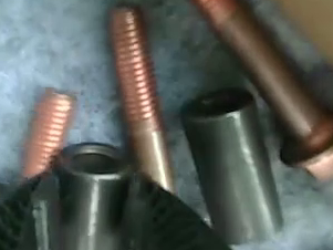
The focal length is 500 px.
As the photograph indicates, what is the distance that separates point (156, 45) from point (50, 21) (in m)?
0.026

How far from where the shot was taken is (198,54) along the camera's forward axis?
12.3 centimetres

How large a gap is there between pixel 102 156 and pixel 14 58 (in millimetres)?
32

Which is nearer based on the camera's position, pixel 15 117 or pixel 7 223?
pixel 7 223

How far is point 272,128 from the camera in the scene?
5.16 inches

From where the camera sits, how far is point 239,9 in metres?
0.113

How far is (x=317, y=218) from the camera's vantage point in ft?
0.459

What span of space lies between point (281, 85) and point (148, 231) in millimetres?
46

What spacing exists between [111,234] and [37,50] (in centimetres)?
4.7

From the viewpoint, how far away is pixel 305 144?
0.122 metres

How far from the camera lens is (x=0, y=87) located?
11.9 centimetres

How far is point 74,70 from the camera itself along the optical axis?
0.120m

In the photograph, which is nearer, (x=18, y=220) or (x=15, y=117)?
(x=18, y=220)

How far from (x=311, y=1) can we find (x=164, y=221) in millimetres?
51

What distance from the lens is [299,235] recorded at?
5.55 inches

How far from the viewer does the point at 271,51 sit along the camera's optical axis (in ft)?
0.382

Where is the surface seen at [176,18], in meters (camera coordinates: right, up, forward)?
(0.002, 0.026, 0.120)

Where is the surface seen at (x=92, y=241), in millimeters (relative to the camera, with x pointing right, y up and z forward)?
(-17, -26, 113)

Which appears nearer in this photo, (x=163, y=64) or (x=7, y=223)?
(x=7, y=223)

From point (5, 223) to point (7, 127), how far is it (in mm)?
31

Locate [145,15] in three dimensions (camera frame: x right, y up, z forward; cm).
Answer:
(-0.5, 2.6, 11.8)
